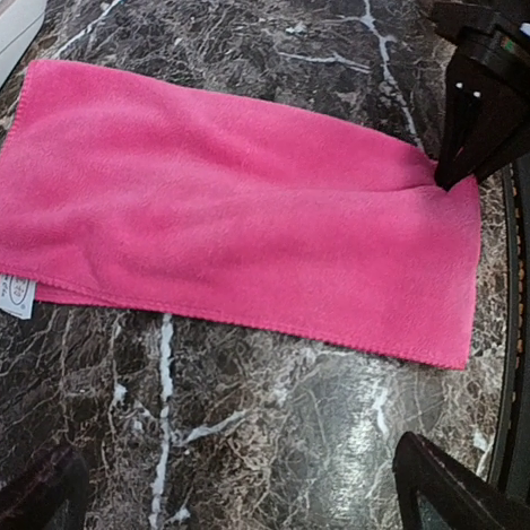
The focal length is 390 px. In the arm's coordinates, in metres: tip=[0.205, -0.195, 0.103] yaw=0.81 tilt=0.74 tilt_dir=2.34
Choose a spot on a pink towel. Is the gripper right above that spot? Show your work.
Pink towel: at (138, 191)
Spot straight below the gripper: (233, 428)
Offset right in the picture ≈ -0.051 m
Offset up in the picture ≈ 0.122 m
Picture right, in the arm's axes = (cos(yaw), sin(yaw)) = (cos(0.81), sin(0.81)) = (0.689, 0.724)
Picture up, in the arm's axes = (-sin(yaw), cos(yaw)) = (-0.724, 0.689)
Move = offset right × picture right + offset up × picture up = -0.051 × (0.689, 0.724) + 0.122 × (-0.724, 0.689) = (-0.123, 0.047) m
Target = tip + move = (0.205, -0.195) + (-0.123, 0.047) = (0.082, -0.148) m
Length of the move = √((-0.123)² + 0.047²) = 0.132 m
Lined up (within 0.02 m)? 0.132 ≥ 0.02, so no
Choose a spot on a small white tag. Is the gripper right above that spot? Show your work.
Small white tag: at (15, 292)
Spot straight below the gripper: (233, 428)
Offset right in the picture ≈ -0.124 m
Offset up in the picture ≈ 0.067 m
Picture right, in the arm's axes = (cos(yaw), sin(yaw)) = (cos(0.81), sin(0.81)) = (0.689, 0.724)
Picture up, in the arm's axes = (-sin(yaw), cos(yaw)) = (-0.724, 0.689)
Move = offset right × picture right + offset up × picture up = -0.124 × (0.689, 0.724) + 0.067 × (-0.724, 0.689) = (-0.134, -0.044) m
Target = tip + move = (0.205, -0.195) + (-0.134, -0.044) = (0.071, -0.239) m
Length of the move = √((-0.134)² + (-0.044)²) = 0.141 m
Lined up (within 0.02 m)? 0.141 ≥ 0.02, so no
